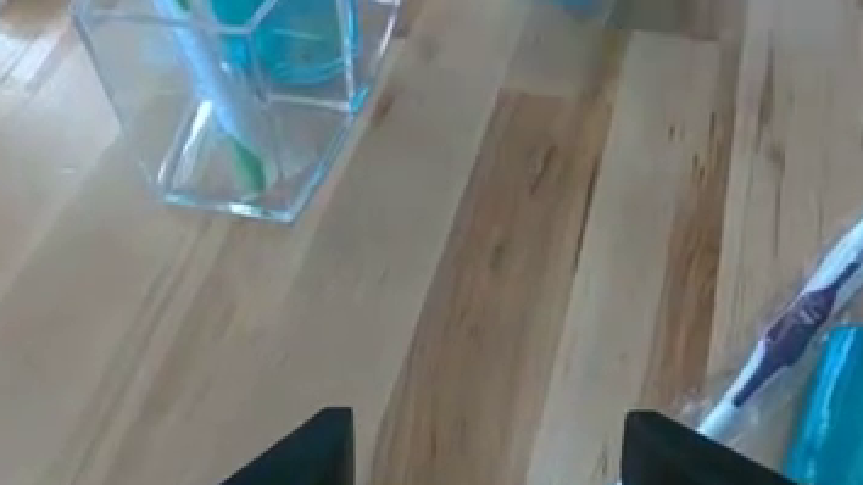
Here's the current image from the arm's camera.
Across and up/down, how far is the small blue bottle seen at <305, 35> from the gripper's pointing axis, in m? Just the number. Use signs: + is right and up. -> -0.051, 0.055
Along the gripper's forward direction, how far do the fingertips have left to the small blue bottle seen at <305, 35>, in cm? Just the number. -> 21.7
